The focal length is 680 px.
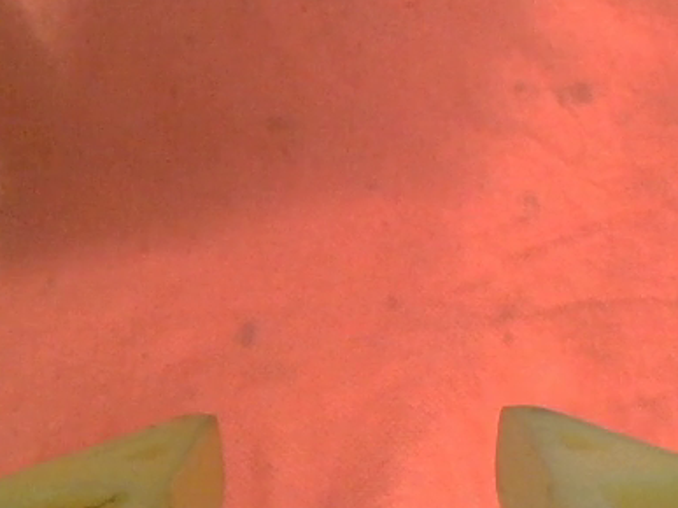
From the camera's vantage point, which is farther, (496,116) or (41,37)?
(496,116)

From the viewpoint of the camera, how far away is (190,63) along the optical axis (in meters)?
0.180

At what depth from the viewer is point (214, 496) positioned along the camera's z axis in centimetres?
9.3

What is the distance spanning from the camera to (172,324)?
184 millimetres

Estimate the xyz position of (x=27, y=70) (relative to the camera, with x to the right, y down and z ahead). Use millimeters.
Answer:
(-79, -46, 170)

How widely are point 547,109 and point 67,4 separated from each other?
0.461ft

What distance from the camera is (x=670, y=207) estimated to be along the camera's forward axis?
21.9cm

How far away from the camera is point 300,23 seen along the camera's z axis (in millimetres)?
186

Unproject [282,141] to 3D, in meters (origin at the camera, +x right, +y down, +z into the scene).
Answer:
(-0.015, -0.031, 0.187)

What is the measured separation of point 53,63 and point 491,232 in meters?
0.130

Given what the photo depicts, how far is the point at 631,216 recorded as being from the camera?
0.709 feet

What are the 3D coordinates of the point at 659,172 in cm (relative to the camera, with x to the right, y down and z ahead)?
(10.4, -2.6, 21.8)

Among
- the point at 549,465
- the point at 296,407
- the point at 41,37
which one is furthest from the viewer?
the point at 296,407

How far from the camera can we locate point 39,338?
17.6cm

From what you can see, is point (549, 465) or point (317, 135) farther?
point (317, 135)

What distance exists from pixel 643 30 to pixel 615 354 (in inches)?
4.11

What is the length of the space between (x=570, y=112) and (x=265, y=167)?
9.7 cm

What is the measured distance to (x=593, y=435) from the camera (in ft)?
0.274

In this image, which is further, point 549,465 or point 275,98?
point 275,98

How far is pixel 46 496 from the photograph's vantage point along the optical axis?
0.074 metres

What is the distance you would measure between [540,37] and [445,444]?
0.126 meters

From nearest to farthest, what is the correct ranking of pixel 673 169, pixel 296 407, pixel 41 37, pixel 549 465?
pixel 549 465 → pixel 41 37 → pixel 296 407 → pixel 673 169

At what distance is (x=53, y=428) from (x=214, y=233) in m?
0.064
